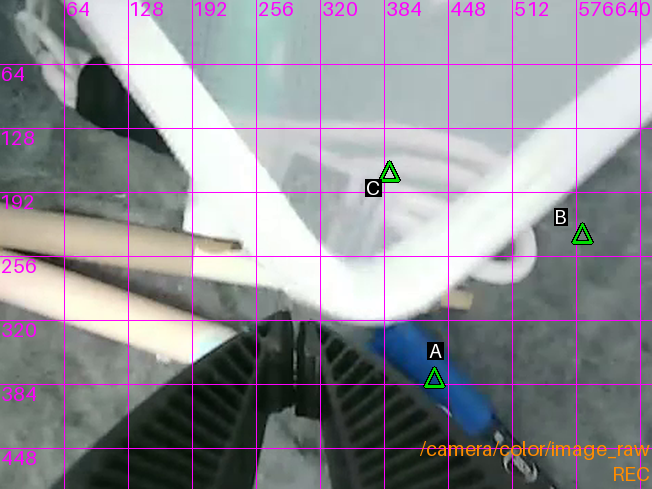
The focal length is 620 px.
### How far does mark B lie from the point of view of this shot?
17.6 cm

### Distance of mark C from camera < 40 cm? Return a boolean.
true

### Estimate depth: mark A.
16.5 cm

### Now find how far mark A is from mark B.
6.0 cm

